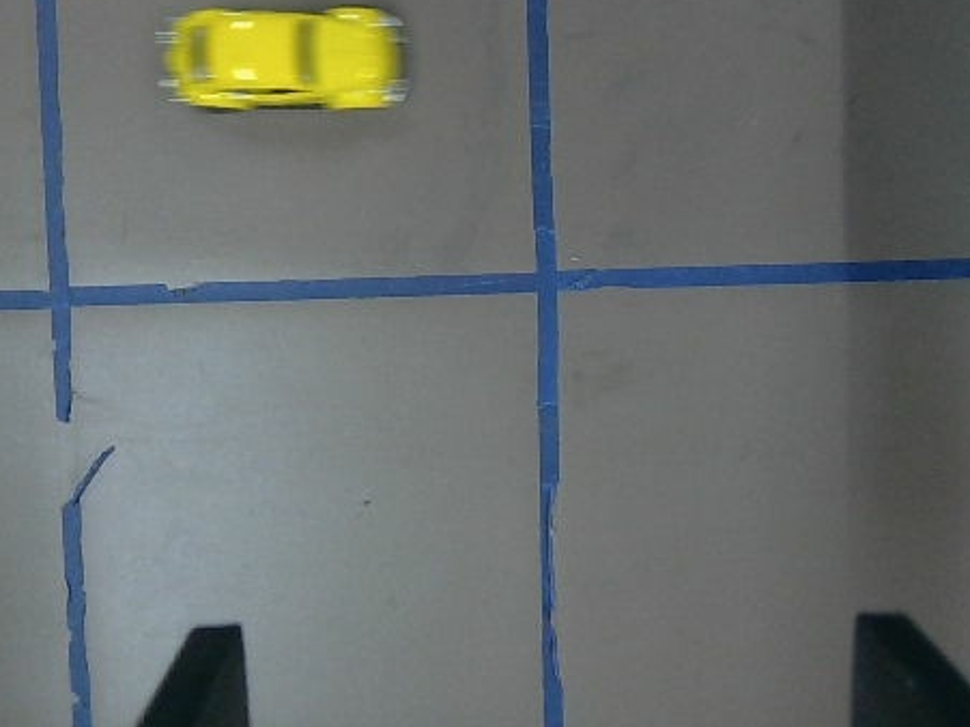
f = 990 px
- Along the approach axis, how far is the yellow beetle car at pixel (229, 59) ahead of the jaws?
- 12.8 inches.
